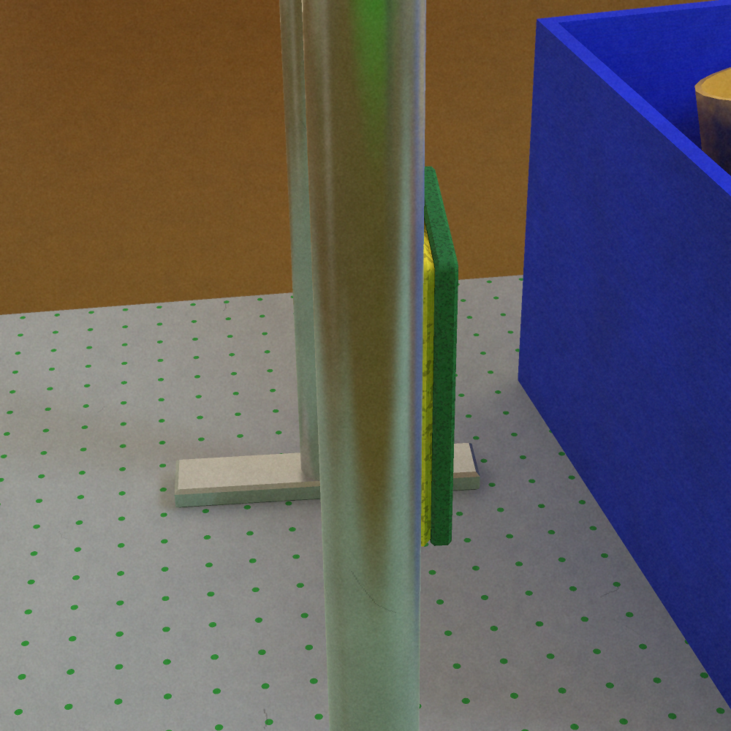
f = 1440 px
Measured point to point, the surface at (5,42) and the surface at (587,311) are 3223 mm apart.
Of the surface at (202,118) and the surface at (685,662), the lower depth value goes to the surface at (685,662).
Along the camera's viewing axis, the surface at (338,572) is 387 mm out.
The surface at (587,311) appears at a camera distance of 724 mm.
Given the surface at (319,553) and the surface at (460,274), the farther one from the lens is the surface at (460,274).
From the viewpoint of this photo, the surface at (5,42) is 3671 mm away.
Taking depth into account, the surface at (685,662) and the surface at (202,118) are 2722 mm apart.
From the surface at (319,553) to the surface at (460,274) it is 1916 mm.
